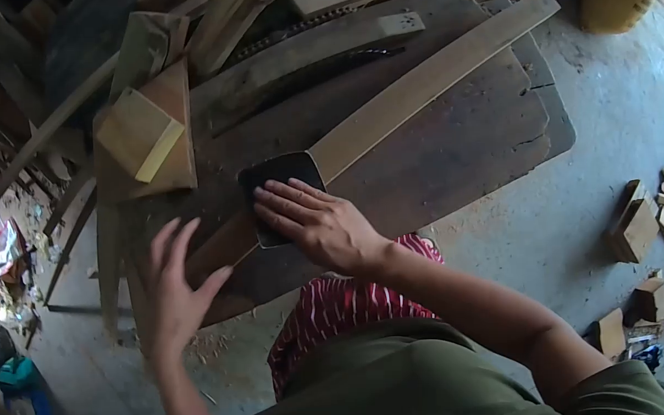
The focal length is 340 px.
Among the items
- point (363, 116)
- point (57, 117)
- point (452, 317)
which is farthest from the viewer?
point (57, 117)

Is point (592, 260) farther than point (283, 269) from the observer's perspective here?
Yes

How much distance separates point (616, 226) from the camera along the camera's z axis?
3.807 ft

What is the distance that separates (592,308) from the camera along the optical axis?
3.964 ft

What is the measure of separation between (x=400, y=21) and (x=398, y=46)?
1.61 inches

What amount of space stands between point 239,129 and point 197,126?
0.07m

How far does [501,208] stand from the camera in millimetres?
1261

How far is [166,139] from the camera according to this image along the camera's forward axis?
43.9 centimetres

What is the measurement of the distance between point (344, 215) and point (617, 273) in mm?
1636

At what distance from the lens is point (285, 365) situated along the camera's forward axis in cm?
41.5

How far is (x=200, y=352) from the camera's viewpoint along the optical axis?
1.29 m

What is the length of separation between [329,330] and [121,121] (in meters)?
0.43

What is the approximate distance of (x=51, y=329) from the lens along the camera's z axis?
133.2cm

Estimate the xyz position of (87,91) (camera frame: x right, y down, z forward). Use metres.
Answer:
(-0.514, -0.262, 0.549)

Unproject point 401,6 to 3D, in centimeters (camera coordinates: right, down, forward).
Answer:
(11.0, -33.5, 47.8)

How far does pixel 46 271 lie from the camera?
4.421 ft

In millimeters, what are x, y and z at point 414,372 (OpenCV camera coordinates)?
(52, 104, 191)

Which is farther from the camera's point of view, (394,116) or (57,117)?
(57,117)

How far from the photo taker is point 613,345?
3.608 ft

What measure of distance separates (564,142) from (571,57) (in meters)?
1.34

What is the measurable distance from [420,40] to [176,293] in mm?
489

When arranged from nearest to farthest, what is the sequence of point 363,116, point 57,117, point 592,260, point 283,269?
point 363,116 < point 283,269 < point 57,117 < point 592,260

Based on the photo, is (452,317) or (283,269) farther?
(283,269)
